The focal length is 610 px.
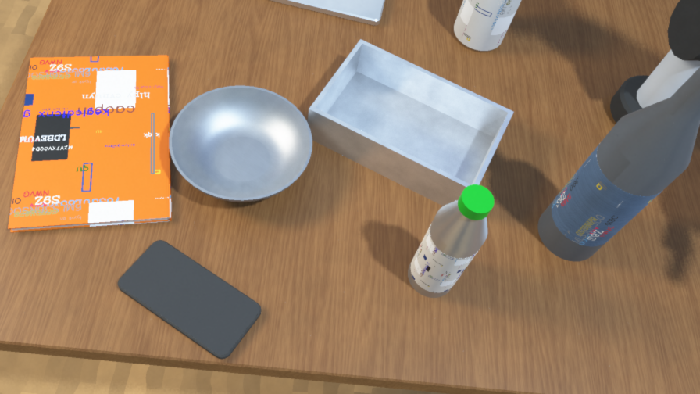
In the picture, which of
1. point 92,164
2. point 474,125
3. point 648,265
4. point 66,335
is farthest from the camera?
point 474,125

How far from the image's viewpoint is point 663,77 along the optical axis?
78.3cm

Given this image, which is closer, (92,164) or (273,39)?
(92,164)

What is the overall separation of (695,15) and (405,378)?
1.734 ft

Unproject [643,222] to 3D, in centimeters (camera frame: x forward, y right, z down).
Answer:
(77.4, 36.9, 3.2)

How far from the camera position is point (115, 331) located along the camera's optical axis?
613 millimetres

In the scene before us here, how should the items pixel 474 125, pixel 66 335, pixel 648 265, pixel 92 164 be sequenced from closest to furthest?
pixel 66 335
pixel 92 164
pixel 648 265
pixel 474 125

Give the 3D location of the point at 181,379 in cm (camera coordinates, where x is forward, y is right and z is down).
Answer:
(132.4, -36.2, 39.3)

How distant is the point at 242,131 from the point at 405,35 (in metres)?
0.294

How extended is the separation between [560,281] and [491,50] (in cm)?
35.9

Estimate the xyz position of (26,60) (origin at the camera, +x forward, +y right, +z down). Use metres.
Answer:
(0.771, -0.406, -0.171)

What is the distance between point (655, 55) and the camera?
942mm

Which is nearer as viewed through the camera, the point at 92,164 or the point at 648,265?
the point at 92,164

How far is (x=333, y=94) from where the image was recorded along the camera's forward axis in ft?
2.540

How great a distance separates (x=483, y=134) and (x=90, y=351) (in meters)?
0.531

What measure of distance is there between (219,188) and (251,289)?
12.6 centimetres

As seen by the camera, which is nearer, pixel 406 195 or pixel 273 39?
pixel 406 195

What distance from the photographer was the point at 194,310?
2.056 feet

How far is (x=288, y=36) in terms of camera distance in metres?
0.855

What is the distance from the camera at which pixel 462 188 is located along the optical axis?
0.702 m

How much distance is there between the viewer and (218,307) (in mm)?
632

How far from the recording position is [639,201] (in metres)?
0.611

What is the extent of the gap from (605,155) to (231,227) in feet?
1.315
